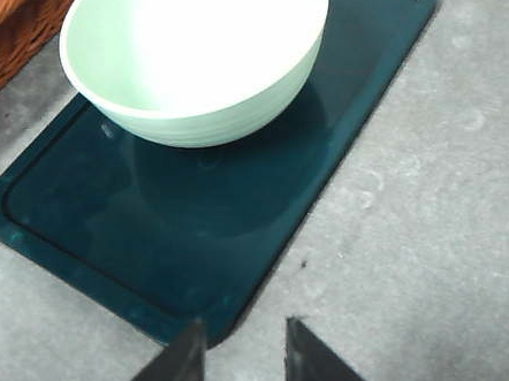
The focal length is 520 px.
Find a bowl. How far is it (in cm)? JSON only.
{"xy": [191, 39], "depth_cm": 30.9}
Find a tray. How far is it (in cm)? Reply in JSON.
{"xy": [171, 235], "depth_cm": 26.2}
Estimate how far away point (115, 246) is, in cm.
26.4
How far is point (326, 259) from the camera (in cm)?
24.7
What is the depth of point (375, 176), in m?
0.27
